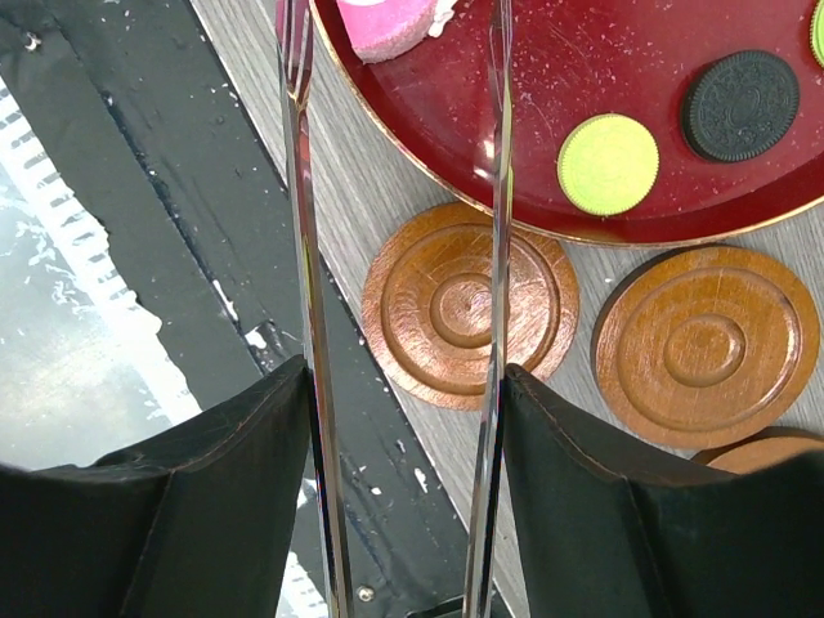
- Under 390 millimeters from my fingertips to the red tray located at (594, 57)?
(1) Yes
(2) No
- 1
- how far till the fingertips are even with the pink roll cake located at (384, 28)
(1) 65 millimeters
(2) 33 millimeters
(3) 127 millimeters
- 3
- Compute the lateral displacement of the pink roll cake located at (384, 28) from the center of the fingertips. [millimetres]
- Left by 9 millimeters.
